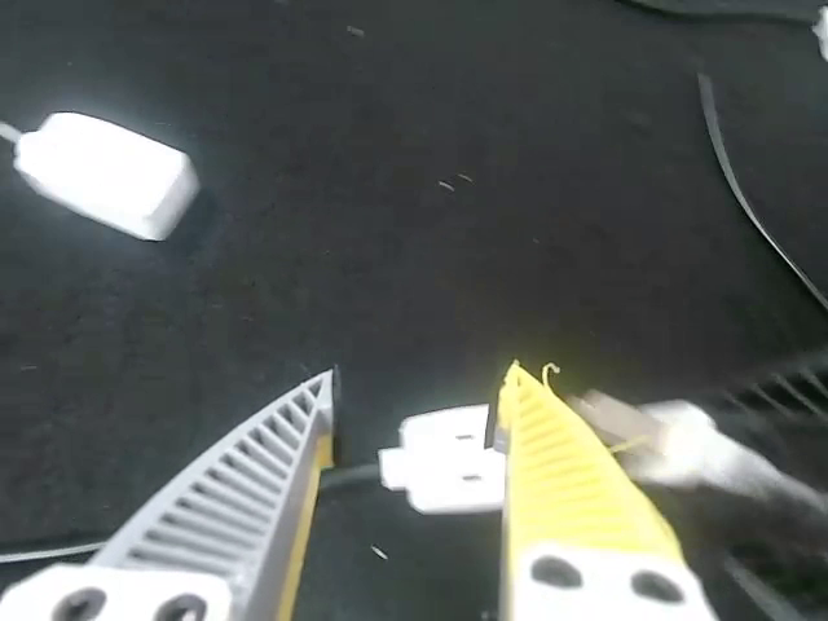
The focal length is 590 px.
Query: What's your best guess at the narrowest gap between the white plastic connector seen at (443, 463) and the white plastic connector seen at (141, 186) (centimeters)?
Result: About 10.4 centimetres
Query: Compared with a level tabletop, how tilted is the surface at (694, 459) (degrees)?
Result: About 44°
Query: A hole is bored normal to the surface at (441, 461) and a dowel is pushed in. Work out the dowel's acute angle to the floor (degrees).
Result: About 76°
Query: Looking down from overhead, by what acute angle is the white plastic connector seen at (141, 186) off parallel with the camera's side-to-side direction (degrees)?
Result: About 22°
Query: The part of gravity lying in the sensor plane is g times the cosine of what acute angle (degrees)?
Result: About 65°
